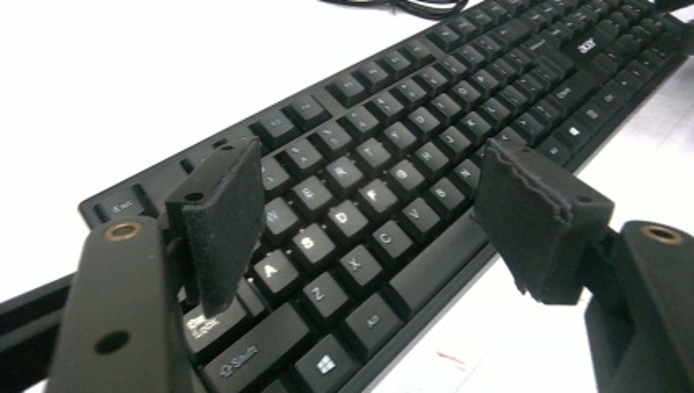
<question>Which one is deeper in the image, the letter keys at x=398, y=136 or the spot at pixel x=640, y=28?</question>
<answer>The spot at pixel x=640, y=28.</answer>
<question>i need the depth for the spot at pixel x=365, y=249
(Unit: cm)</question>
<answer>Approx. 15.0 cm.</answer>
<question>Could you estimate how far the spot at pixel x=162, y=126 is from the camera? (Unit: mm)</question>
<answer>Approx. 187 mm.</answer>
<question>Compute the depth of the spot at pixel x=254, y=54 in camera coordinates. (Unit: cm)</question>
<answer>Approx. 22.5 cm.</answer>
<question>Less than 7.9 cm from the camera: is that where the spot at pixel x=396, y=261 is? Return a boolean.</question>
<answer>False</answer>
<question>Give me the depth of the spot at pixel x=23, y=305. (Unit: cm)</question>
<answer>Approx. 6.4 cm.</answer>
